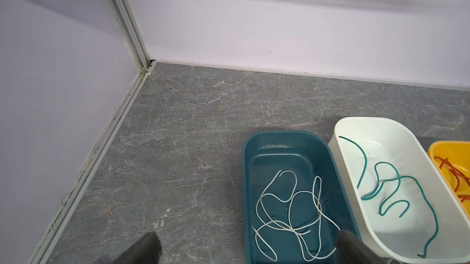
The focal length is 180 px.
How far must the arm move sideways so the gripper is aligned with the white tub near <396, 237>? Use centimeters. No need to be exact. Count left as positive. -27
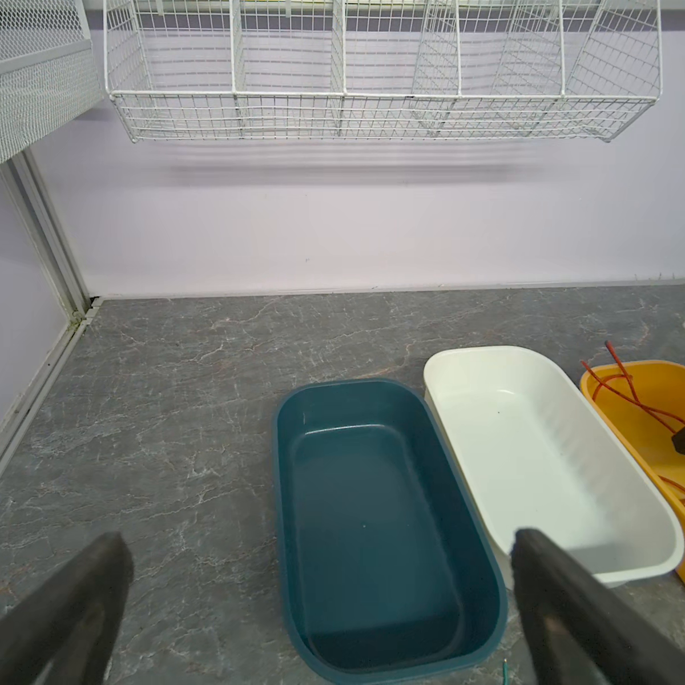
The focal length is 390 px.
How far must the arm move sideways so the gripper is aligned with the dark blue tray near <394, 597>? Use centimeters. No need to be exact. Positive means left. -7
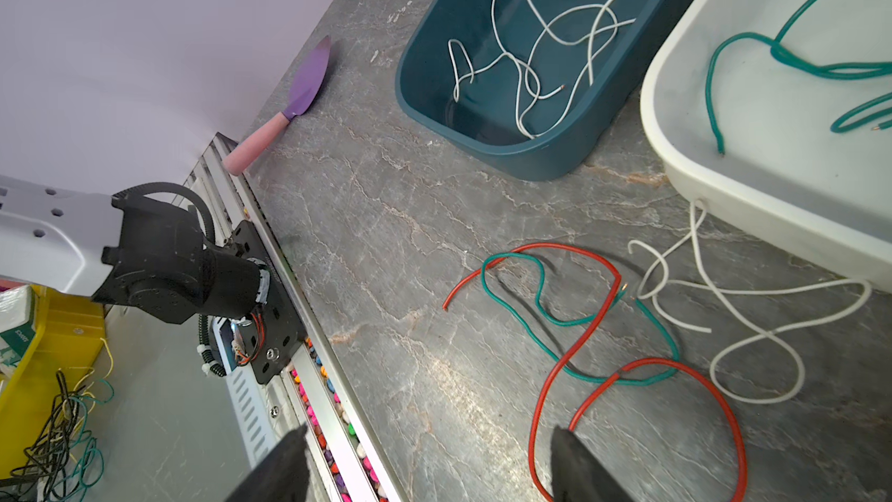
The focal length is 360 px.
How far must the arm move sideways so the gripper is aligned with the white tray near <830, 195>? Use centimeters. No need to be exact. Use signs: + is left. -20
